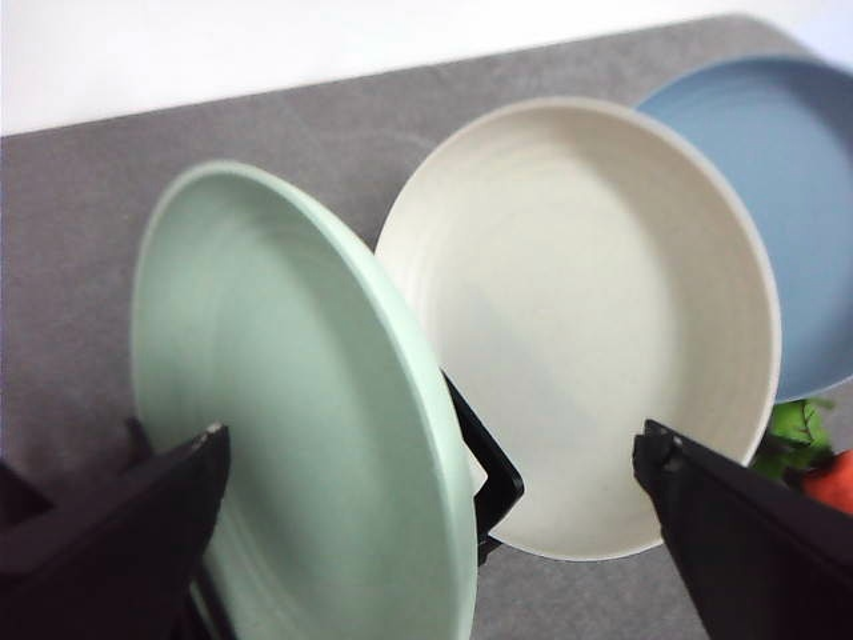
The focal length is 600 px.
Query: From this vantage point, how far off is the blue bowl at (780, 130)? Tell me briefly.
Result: Looking through the camera, the blue bowl at (780, 130) is about 36 centimeters away.
